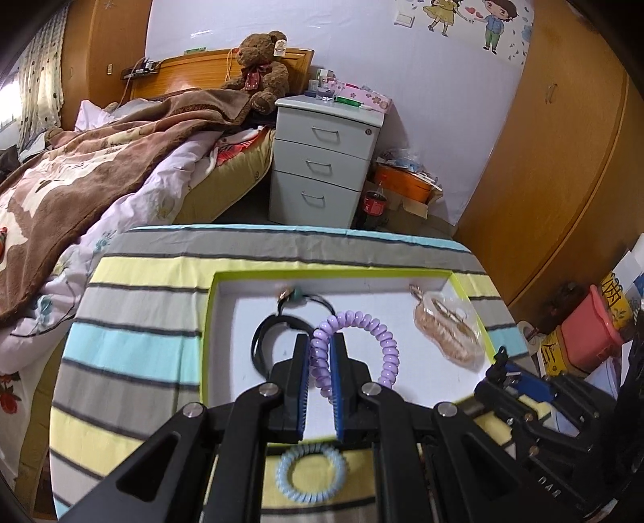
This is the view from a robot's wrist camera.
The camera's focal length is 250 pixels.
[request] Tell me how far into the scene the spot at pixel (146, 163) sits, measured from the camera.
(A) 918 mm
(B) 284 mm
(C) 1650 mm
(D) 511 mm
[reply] (D) 511 mm
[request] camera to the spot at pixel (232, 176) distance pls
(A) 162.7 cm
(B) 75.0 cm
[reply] (B) 75.0 cm
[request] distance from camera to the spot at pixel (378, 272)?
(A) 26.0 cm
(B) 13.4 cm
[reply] (A) 26.0 cm
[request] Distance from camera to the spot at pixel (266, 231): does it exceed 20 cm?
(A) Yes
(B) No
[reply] (A) Yes
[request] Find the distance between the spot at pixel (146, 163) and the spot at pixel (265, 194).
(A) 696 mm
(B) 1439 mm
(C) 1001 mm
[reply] (A) 696 mm
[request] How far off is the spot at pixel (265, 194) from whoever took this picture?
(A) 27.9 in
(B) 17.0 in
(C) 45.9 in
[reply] (C) 45.9 in
